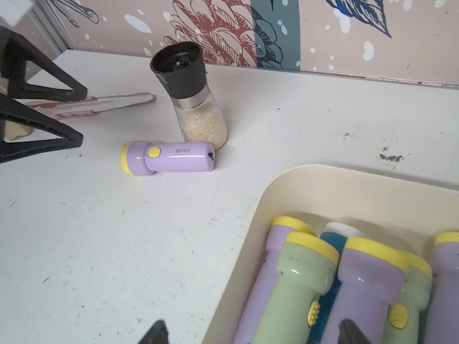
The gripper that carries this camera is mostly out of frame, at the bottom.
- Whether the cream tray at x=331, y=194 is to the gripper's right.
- yes
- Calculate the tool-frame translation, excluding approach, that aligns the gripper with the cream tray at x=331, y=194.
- 77 mm right, 55 mm down
